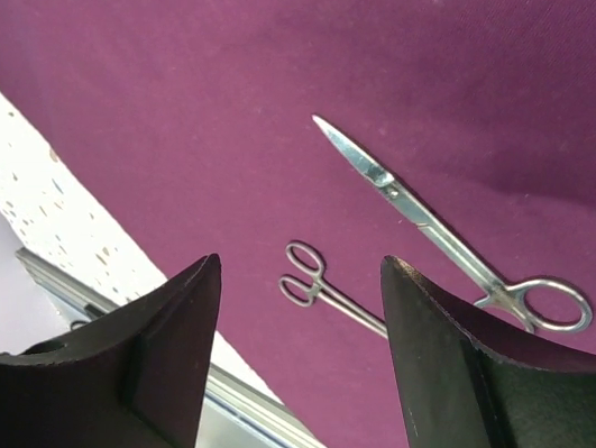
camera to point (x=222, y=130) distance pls 23.0 cm.
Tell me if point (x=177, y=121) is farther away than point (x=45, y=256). no
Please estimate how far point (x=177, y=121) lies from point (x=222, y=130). It comes to 3.5 cm.
